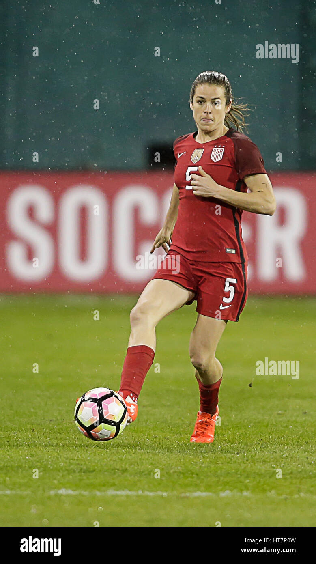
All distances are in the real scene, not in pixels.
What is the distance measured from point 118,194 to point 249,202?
16169 millimetres

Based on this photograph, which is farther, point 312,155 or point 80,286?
point 312,155

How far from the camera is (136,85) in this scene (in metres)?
34.4

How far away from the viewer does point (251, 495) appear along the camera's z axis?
7.64 meters

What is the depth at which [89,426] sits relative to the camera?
8312mm

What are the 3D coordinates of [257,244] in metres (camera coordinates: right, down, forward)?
(1.44, -0.54, 24.89)

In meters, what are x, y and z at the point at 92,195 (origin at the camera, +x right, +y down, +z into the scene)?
(-0.97, -1.27, 25.44)

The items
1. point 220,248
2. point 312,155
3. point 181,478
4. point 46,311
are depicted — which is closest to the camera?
point 181,478

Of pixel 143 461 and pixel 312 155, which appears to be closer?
pixel 143 461

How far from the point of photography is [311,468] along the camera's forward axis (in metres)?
8.81

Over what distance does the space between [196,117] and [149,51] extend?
2504 centimetres

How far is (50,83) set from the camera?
3459 centimetres

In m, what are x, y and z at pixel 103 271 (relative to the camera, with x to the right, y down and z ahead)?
(-0.80, -0.15, 25.22)

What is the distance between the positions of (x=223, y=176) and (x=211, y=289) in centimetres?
65

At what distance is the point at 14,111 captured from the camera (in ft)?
110

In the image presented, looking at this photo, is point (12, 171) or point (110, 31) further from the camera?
point (110, 31)

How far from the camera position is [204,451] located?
9.48 meters

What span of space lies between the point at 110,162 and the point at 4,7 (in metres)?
3.93

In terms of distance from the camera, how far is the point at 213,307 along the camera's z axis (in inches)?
379

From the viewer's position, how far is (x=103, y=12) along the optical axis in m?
34.6

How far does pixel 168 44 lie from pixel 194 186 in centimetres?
2518

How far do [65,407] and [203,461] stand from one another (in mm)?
3722

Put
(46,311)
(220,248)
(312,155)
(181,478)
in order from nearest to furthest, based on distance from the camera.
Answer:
(181,478) → (220,248) → (46,311) → (312,155)
